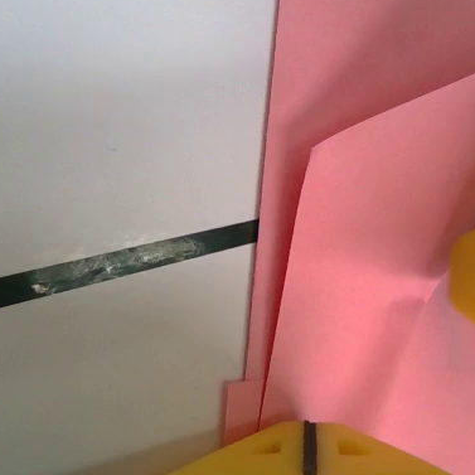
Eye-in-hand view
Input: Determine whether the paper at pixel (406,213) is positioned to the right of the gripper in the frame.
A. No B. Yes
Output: B.
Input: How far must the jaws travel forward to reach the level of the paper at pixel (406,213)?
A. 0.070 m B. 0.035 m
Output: B.
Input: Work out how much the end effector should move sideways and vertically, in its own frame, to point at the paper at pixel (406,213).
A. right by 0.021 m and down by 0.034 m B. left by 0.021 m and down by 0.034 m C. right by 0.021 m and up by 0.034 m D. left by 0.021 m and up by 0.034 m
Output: C.
